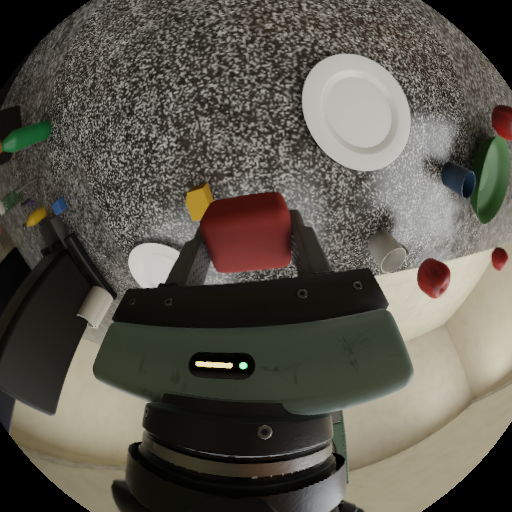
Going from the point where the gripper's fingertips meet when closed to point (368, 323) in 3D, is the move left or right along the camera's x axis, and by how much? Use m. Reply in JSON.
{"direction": "right", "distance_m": 0.039}

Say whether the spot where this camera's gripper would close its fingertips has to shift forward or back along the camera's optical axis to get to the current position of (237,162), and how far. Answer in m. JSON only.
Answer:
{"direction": "forward", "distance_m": 0.209}

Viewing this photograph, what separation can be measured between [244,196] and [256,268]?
0.053m

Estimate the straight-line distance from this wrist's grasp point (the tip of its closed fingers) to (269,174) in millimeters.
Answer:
275

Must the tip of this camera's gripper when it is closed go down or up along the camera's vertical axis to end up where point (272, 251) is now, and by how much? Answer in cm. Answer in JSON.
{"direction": "down", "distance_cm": 2.3}

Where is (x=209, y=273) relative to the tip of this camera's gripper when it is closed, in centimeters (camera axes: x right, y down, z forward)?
(-14.2, 8.1, 41.6)

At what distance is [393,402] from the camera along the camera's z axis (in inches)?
99.13

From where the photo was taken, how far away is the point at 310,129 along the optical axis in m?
0.294

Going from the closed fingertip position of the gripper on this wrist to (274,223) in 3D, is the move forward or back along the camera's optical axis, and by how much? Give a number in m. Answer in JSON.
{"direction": "back", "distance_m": 0.042}

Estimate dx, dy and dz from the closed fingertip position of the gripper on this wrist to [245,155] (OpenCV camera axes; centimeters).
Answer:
(-1.7, -18.7, 19.9)

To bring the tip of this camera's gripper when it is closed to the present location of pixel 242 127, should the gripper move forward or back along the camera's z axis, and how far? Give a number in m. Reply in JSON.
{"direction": "forward", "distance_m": 0.160}

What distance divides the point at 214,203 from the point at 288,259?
0.219 feet

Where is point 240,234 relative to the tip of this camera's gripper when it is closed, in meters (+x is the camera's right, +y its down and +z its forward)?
(-0.005, 0.012, -0.037)

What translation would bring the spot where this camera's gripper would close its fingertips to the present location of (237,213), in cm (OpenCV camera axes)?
(-0.6, 0.0, -4.1)

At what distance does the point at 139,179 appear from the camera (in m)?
0.369

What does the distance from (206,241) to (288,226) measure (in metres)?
0.054

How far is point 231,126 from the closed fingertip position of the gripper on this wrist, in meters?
0.290

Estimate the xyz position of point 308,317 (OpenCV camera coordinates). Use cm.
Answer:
(1.6, 1.9, 5.2)

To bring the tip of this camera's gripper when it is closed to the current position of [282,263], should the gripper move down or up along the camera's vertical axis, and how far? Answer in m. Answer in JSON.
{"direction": "down", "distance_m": 0.031}

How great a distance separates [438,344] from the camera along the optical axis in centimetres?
309.4
